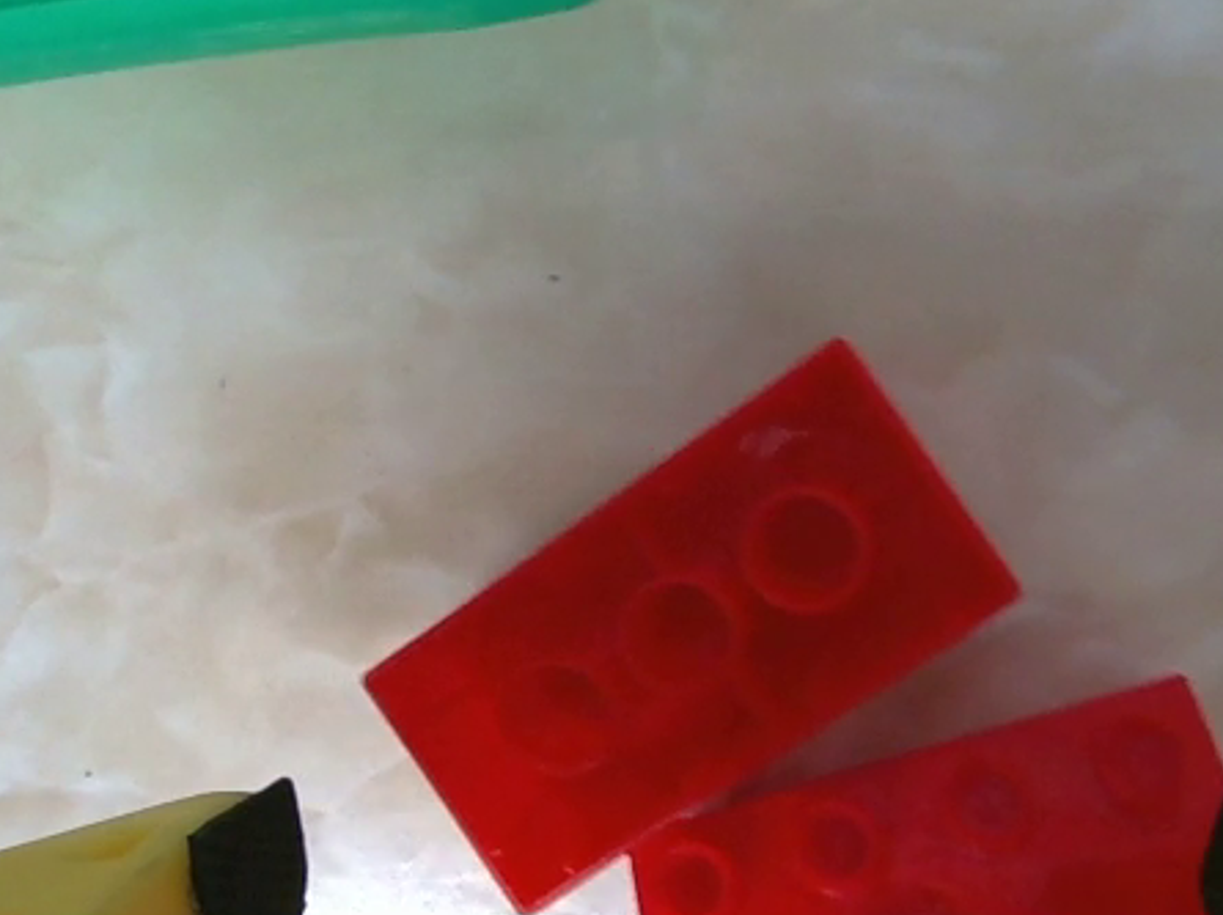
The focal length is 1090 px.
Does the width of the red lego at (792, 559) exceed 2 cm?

Yes.

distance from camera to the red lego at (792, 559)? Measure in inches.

Approximately 4.4 in.

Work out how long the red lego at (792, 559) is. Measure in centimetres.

Approximately 6.4 cm.

